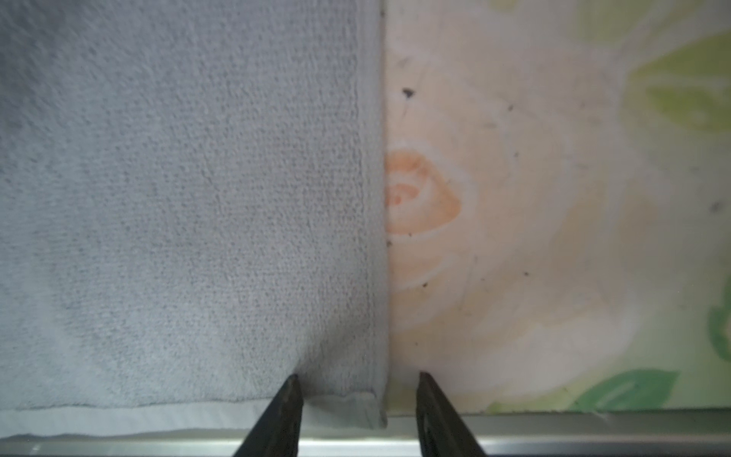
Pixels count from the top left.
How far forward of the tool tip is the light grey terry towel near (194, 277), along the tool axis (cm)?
About 1.2 centimeters.
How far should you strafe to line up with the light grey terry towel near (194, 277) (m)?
Just about 0.055 meters left.
